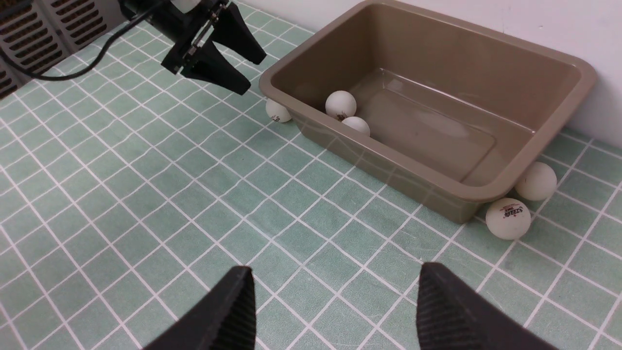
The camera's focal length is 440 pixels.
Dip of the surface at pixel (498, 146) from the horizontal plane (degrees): 1°
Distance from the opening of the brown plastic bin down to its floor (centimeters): 9 centimeters
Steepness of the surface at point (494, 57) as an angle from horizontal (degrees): 84°
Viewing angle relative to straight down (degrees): 42°
